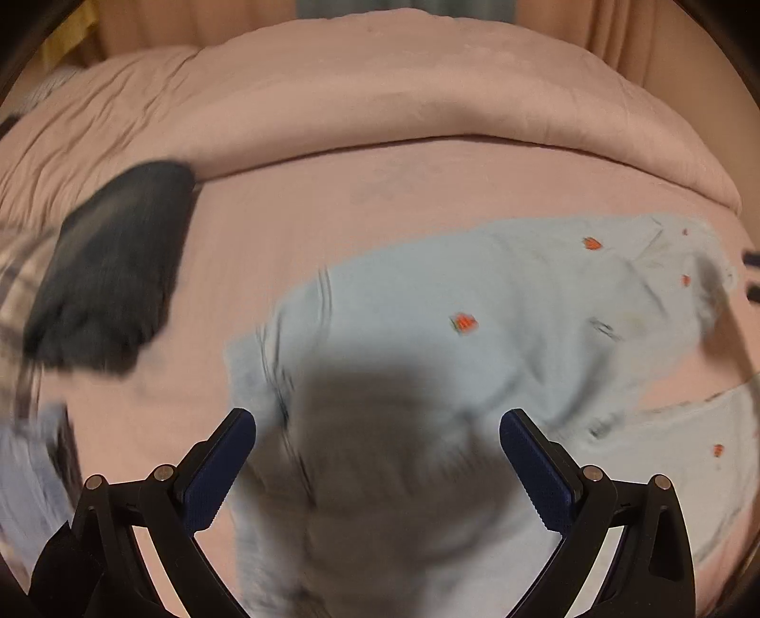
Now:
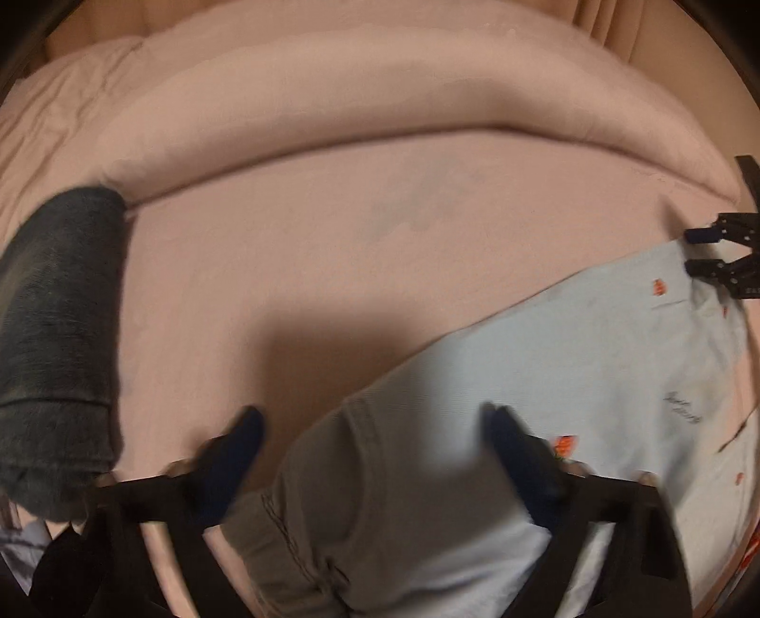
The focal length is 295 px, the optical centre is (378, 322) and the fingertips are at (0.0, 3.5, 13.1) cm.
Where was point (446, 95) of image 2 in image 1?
[420, 113]
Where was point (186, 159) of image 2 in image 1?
[243, 152]
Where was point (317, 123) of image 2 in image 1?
[332, 135]
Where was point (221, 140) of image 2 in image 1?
[268, 142]
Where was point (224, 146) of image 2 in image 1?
[270, 146]
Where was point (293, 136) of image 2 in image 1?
[316, 143]
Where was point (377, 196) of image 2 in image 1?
[364, 180]
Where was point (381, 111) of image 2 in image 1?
[375, 126]
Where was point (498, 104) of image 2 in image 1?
[460, 119]
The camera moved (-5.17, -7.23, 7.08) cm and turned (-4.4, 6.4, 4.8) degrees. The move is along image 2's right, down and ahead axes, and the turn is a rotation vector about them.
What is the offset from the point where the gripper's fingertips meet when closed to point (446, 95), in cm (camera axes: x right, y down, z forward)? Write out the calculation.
Match in image 1: (420, 113)
Lens distortion: too large to triangulate
Depth: about 16.6 cm
Right of the camera: about 5.0 cm
Down from the camera: about -16.8 cm
Offset = (right, down, depth) - fingertips = (5.0, -16.8, 16.6) - (0.0, 3.5, 13.1) = (5.0, -20.3, 3.5) cm
Would closing now pinch that exact spot? no
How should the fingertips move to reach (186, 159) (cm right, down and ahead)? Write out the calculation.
Match in image 1: (243, 152)
Lens distortion: too large to triangulate
Depth: about 15.5 cm
Right of the camera: about -13.9 cm
Down from the camera: about -11.8 cm
Offset = (right, down, depth) - fingertips = (-13.9, -11.8, 15.5) - (0.0, 3.5, 13.1) = (-13.9, -15.3, 2.4) cm
Would closing now pinch that exact spot? no
